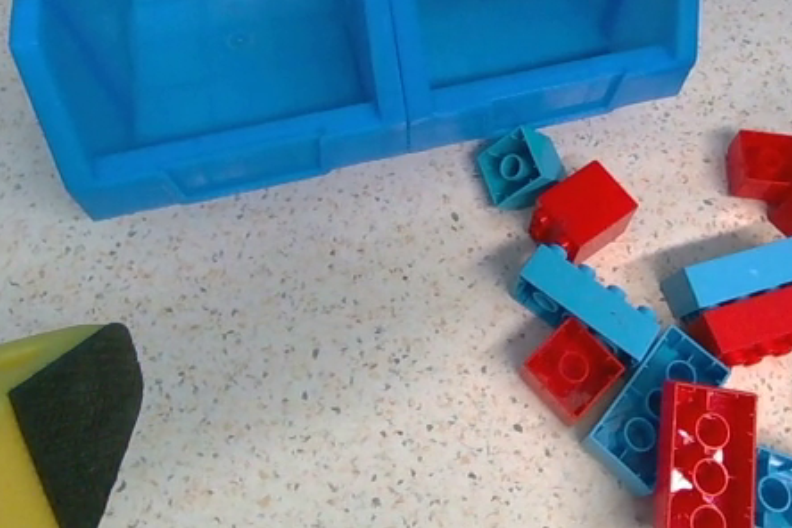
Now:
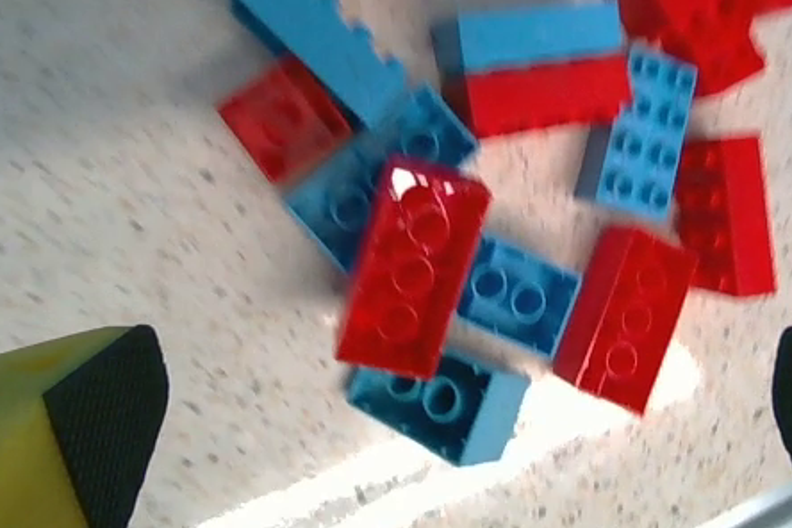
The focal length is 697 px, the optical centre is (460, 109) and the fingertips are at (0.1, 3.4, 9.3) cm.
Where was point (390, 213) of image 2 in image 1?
[677, 426]
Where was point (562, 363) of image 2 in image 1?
out of view
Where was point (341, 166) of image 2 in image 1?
[623, 401]
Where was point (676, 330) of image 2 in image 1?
out of view
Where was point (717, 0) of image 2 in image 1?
out of view
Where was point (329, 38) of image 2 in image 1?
[595, 299]
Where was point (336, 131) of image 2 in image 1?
[613, 372]
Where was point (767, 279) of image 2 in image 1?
out of view
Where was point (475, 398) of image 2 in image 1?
out of view
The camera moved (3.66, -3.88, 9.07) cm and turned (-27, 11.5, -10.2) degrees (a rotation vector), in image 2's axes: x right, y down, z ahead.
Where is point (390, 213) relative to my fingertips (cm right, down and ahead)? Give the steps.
Match in image 1: (677, 426)
Lens distortion: small
Corrected for the turn = (677, 426) rotated by (27, -11.5, 10.2) degrees = (492, 91)
Shift in y = 91 - 213 = -122 px
Pixels from centre = 91 - 109 = -18 px
Depth = (focal length * move down - pixels from centre * move ahead) / shift = (697 * (-3.88) - (-18) * 9.07) / (-122) = (-2704.36 - (-163.26)) / (-122) = -2541.1 / (-122) = 20.8 cm
Right of the camera = (x - centre x) * depth / focal length = (390 - 460) * 20.8 / 697 = -2.1 cm
Down from the camera = (y - centre y) * depth / focal length = (213 - 109) * 20.8 / 697 = 3.1 cm
Offset = (right, down, depth) - fingertips = (-2.1, 3.1, 20.8) - (0.1, 3.4, 9.3) = (-2.2, -0.3, 11.5) cm
Would the fingertips close on that exact spot? no
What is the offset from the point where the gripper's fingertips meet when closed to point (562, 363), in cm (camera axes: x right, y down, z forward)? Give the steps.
Match in image 1: out of view, so can't triangulate
Depth by eye ~ 26.0 cm
Right of the camera = (x - centre x) * depth / focal length = (562 - 460) * 26.0 / 697 = 3.8 cm
Down from the camera = (y - centre y) * depth / focal length = (363 - 109) * 26.0 / 697 = 9.5 cm
Offset = (right, down, depth) - fingertips = (3.8, 9.5, 26.0) - (0.1, 3.4, 9.3) = (3.7, 6.1, 16.7) cm
Would the fingertips close on that exact spot? no
